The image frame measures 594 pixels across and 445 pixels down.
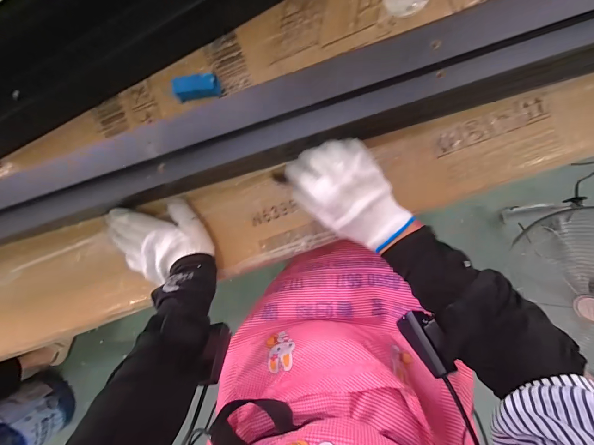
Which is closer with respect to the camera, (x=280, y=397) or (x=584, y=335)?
(x=280, y=397)

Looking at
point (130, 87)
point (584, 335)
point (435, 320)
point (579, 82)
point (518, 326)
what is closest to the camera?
point (518, 326)

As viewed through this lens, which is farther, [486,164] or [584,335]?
[584,335]

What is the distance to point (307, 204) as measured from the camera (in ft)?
1.25

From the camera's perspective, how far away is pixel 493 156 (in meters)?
0.38

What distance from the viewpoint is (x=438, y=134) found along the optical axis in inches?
15.38

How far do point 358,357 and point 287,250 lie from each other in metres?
0.16

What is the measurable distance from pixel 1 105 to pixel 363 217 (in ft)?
1.58

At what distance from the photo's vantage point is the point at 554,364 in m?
0.25

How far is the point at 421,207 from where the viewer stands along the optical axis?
0.40 meters

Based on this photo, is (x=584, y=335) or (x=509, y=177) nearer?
(x=509, y=177)

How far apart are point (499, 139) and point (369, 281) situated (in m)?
0.25

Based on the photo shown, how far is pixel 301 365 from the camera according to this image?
14.94 inches

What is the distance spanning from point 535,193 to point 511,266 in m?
0.29

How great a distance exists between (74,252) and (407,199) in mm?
501

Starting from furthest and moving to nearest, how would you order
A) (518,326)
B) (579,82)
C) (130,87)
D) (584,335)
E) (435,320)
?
1. (584,335)
2. (130,87)
3. (579,82)
4. (435,320)
5. (518,326)

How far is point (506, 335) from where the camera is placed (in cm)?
27.1

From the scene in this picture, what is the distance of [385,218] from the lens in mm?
345

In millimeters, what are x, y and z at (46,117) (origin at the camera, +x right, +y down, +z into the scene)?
(-355, -149, 434)

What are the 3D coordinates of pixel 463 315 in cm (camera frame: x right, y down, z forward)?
(15.8, 8.9, 29.1)

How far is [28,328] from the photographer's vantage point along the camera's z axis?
469mm

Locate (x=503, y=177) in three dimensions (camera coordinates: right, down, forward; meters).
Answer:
(0.255, -0.056, 0.379)

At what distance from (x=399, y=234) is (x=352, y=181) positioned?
0.266 ft
